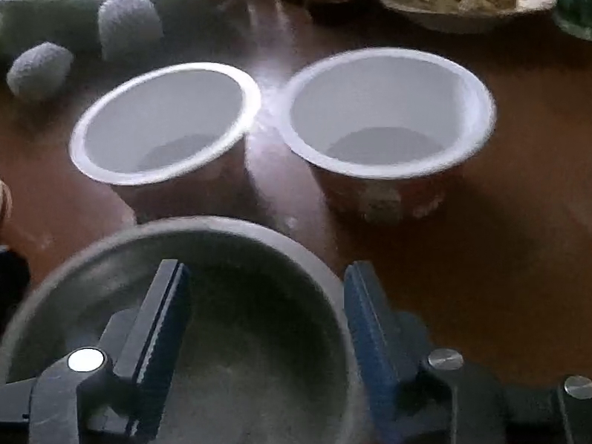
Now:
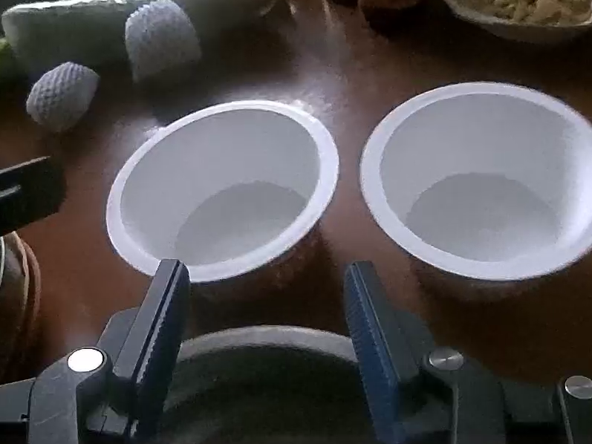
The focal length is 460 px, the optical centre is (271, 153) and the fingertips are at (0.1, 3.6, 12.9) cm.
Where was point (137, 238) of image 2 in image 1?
[96, 163]
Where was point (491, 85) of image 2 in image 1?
[394, 49]
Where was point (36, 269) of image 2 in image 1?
[8, 199]
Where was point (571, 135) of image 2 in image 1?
[459, 86]
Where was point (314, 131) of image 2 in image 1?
[243, 81]
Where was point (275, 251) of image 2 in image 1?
[202, 159]
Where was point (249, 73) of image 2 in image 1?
[204, 56]
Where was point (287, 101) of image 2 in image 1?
[226, 65]
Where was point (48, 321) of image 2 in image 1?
[16, 252]
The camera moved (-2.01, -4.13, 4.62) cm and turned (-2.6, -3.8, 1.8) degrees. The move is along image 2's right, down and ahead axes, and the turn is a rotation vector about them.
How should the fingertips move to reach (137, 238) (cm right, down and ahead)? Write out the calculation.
In image 1: (96, 163)
Lens distortion: small
With the camera's turn undone = (96, 163) rotated by (2.6, 3.8, -1.8) degrees = (130, 147)
Parallax in y = 147 − 238 = -91 px
Pixels from centre = 147 − 153 = -6 px
Depth = (focal length × move down − pixels from centre × move ahead) / parallax = (460 × (-4.13) − (-6) × 4.62) / (-91) = (-1899.8 − (-27.72)) / (-91) = -1872.08 / (-91) = 20.6 cm
Right of the camera ≈ -6.3 cm
Down from the camera ≈ 4.0 cm
From the fingertips = (right, down, depth) − fingertips = (-6.3, 4.0, 20.6) − (0.1, 3.6, 12.9) = (-6.4, 0.4, 7.7) cm
Would closing now pinch that exact spot? no
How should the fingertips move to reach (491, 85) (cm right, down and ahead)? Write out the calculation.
In image 1: (394, 49)
Lens distortion: too large to triangulate
Depth by eye ≈ 20.4 cm
Right of the camera ≈ 10.7 cm
Down from the camera ≈ -3.3 cm
From the fingertips = (right, down, depth) − fingertips = (10.7, -3.3, 20.4) − (0.1, 3.6, 12.9) = (10.6, -6.9, 7.5) cm
Would closing now pinch that exact spot? no
